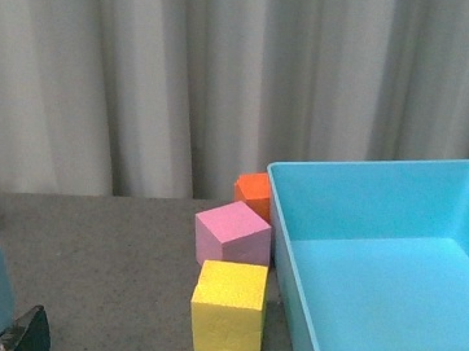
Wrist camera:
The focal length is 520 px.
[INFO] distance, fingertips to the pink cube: 41cm
